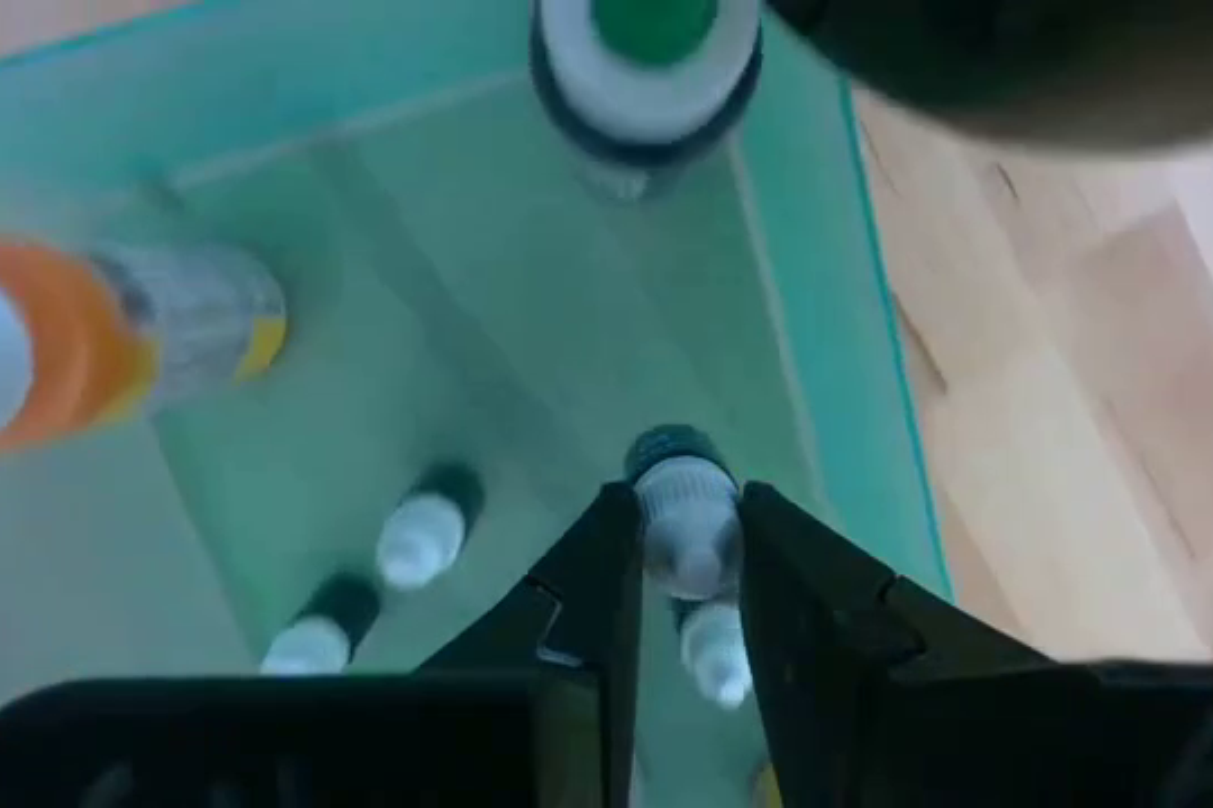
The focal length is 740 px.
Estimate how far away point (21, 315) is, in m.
0.106
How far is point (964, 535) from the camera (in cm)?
20.5
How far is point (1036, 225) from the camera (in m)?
0.190
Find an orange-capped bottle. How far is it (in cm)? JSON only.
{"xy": [73, 333], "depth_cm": 11.3}
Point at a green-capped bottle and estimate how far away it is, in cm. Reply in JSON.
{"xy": [648, 54], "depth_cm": 8.9}
